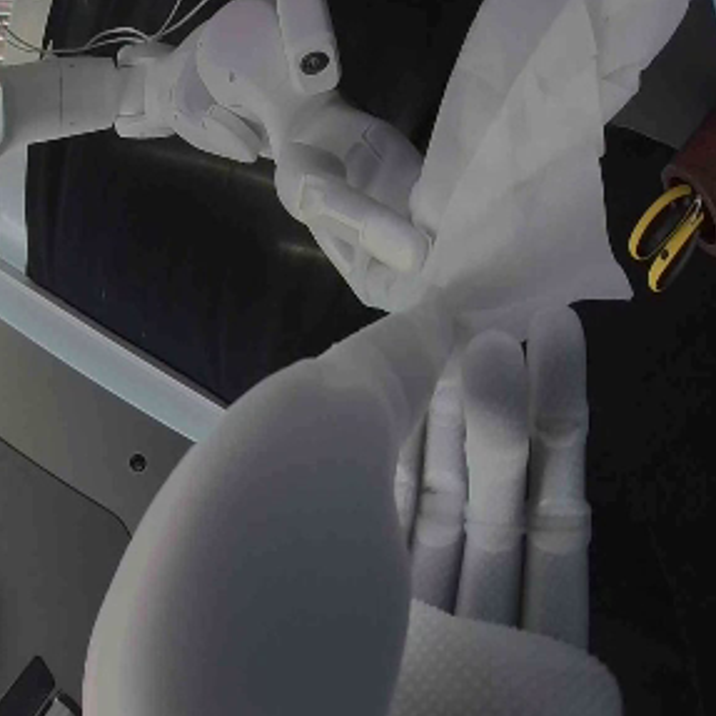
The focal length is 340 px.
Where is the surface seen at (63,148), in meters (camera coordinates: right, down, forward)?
(-1.121, -0.724, 0.953)

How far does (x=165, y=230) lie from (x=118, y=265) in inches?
12.40

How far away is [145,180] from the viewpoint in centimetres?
105.8

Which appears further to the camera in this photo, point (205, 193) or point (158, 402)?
point (158, 402)

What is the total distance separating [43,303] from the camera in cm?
131.7

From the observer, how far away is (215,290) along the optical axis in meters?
1.31

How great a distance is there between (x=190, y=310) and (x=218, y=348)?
7.53 inches

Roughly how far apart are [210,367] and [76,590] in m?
1.02

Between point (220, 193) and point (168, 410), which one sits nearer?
point (220, 193)

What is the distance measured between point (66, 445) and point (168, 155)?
110.4 centimetres

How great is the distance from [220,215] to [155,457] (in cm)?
95.4

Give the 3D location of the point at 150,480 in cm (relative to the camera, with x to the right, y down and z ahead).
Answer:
(-96.1, 42.8, 133.6)

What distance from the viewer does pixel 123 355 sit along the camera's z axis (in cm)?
148.9

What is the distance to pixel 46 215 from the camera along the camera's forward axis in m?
1.10

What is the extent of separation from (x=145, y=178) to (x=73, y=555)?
123.2 cm

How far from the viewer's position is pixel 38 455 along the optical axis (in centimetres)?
105.6

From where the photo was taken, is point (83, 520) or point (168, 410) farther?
point (168, 410)

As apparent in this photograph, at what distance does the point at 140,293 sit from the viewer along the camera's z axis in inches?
52.28

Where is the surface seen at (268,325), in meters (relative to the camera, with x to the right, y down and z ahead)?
(-0.372, -0.114, 1.388)

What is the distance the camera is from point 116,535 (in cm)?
111.9

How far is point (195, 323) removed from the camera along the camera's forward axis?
55.42 inches
